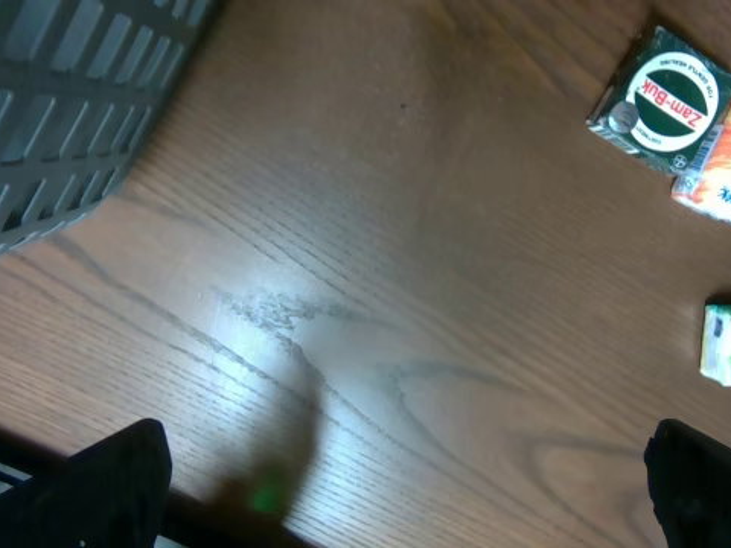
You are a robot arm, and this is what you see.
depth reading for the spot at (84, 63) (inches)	7.6
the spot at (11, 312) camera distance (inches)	13.7
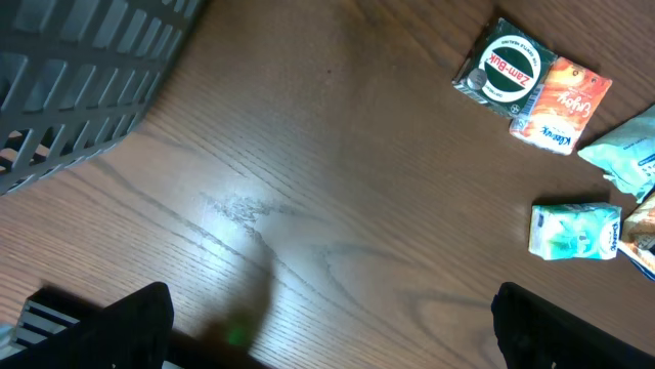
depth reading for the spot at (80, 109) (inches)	7.6
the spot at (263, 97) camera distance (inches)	12.2
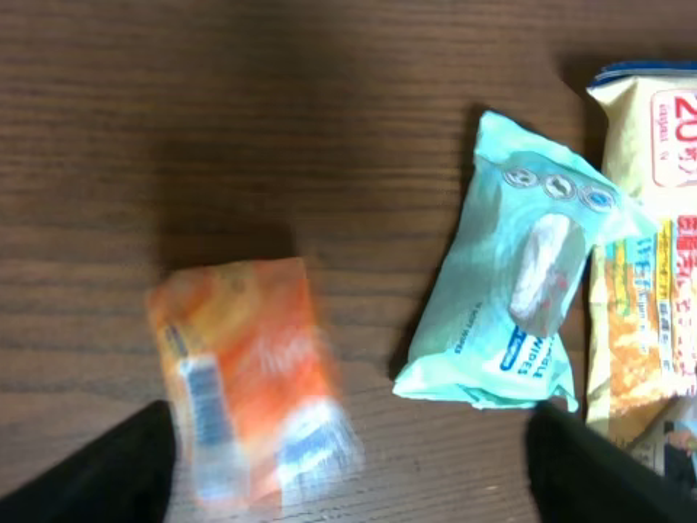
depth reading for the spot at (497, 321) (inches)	6.8
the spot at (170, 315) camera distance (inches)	6.3
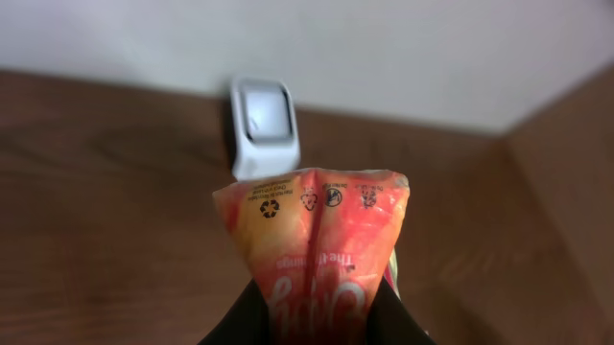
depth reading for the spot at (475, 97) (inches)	27.7
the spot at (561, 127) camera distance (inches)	32.0
